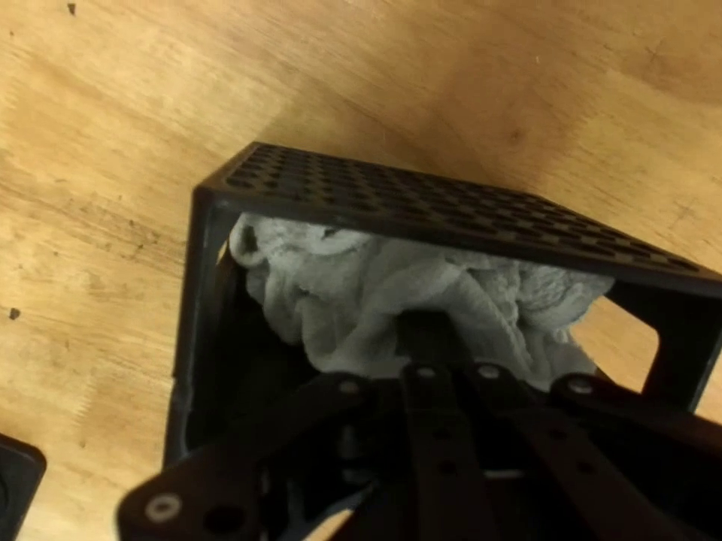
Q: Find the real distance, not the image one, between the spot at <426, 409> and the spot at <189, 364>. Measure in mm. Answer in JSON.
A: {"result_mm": 60}
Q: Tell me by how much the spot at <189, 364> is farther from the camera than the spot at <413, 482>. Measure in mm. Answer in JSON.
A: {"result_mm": 45}
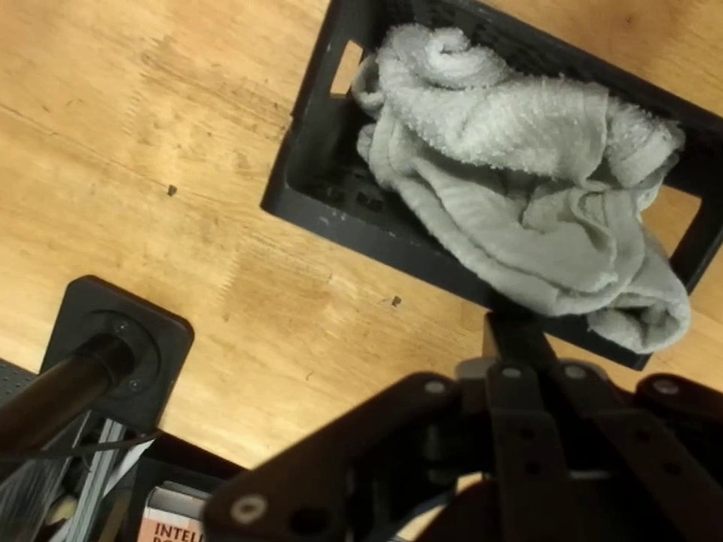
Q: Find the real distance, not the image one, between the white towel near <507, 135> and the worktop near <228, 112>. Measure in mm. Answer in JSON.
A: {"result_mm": 174}
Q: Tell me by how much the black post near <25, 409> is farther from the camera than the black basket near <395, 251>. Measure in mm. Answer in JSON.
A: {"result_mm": 97}
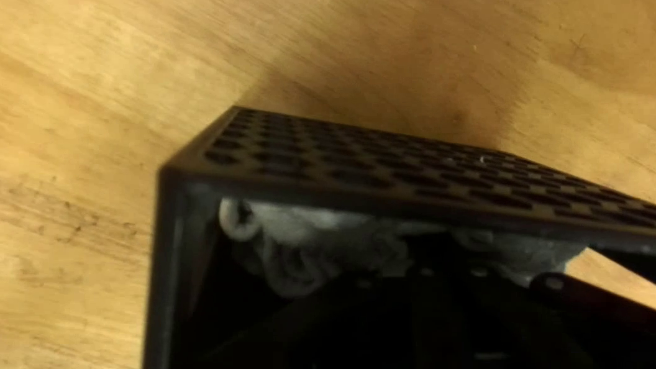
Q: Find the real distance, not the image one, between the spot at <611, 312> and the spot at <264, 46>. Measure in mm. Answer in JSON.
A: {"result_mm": 161}
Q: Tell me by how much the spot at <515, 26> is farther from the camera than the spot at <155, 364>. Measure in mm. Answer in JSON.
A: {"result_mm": 127}
